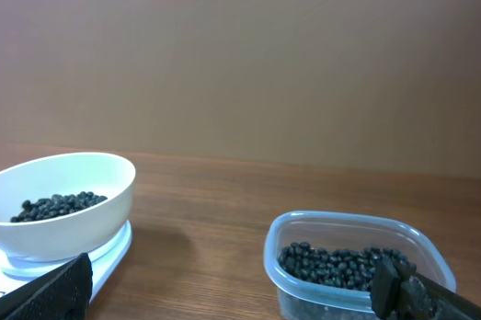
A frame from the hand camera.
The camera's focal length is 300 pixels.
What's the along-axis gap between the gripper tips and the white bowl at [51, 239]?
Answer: Still 15.1 cm.
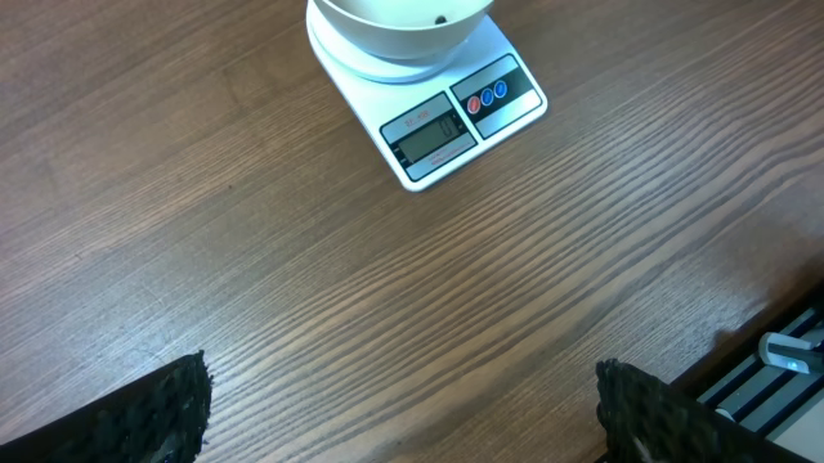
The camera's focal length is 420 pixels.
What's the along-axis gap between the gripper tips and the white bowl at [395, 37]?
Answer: Still 24.4 cm.
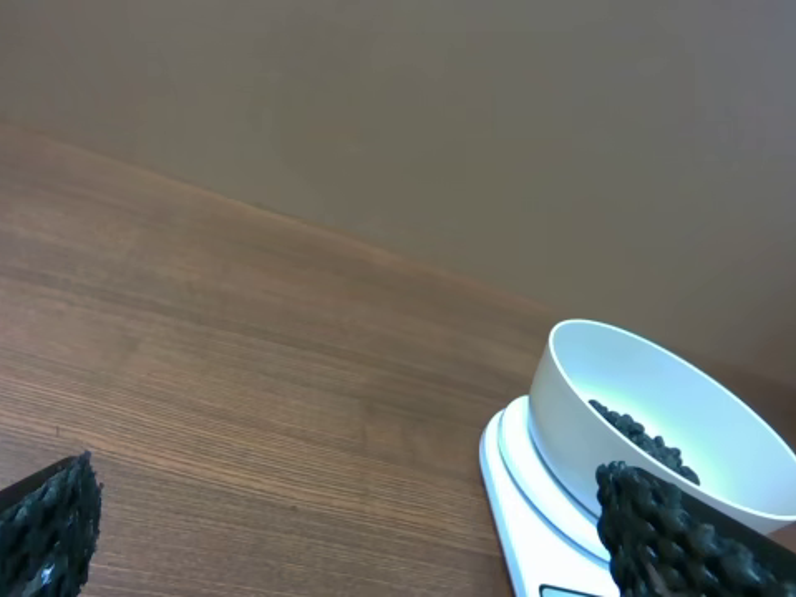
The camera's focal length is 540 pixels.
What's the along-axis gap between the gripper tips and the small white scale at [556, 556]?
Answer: Still 13.5 cm.
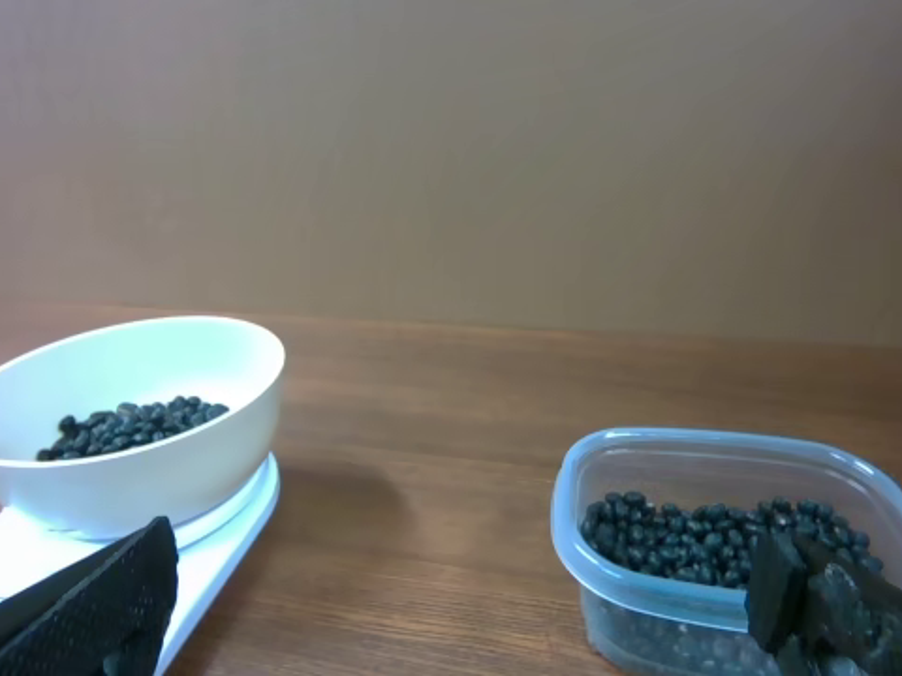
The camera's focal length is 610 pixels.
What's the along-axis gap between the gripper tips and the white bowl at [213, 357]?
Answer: Still 29.5 cm.
